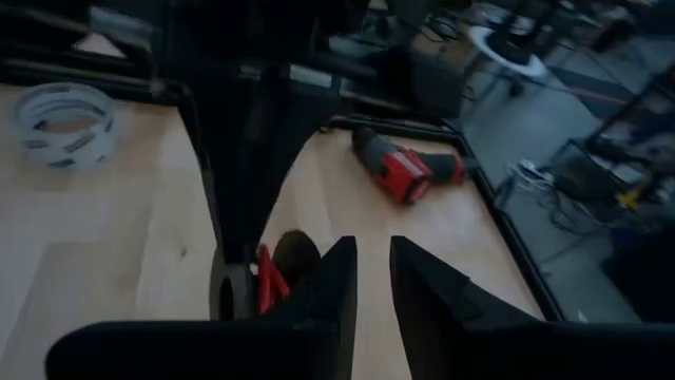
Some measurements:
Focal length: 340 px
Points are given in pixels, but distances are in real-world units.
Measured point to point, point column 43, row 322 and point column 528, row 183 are 2340 millimetres apart.
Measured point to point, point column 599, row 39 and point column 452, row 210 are 5705 millimetres apart.
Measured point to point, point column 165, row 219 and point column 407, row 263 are 374 millimetres apart.
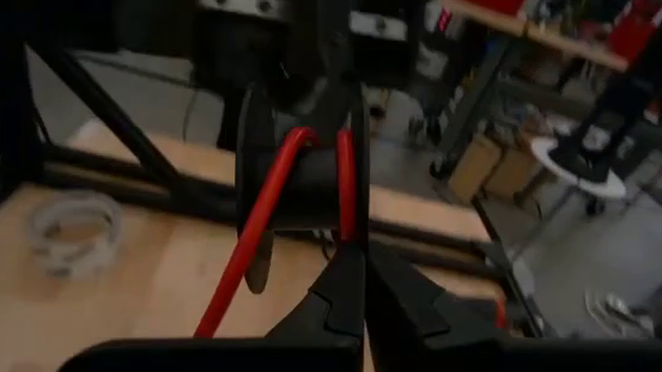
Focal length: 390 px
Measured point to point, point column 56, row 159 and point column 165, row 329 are 310 millimetres apart.
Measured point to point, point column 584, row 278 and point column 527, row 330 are 1963 millimetres apart.
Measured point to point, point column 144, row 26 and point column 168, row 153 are 506 millimetres apart.
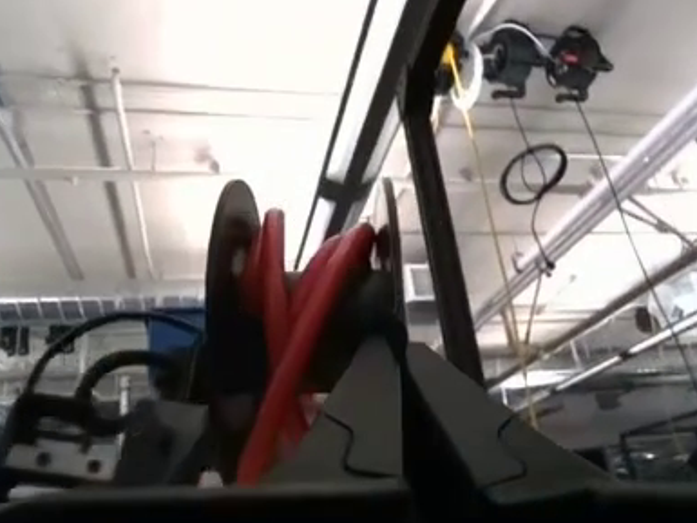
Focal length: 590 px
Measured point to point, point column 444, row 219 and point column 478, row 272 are 3564 millimetres apart.
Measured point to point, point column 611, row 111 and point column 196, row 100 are 2163 millimetres apart.
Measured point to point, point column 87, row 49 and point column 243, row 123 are 772 millimetres apart.
